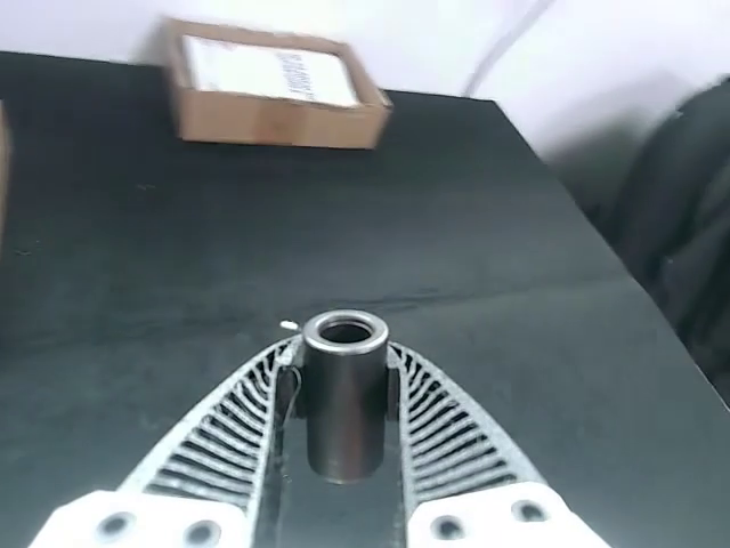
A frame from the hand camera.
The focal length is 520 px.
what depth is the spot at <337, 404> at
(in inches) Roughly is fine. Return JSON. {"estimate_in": 5}
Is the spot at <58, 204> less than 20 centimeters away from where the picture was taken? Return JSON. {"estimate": false}
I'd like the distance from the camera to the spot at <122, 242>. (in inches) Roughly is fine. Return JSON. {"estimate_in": 15}
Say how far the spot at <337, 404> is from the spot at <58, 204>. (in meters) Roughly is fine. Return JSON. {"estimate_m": 0.35}
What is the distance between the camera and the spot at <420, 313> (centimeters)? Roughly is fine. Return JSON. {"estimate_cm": 42}
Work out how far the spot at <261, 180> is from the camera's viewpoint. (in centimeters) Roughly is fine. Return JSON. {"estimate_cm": 47}
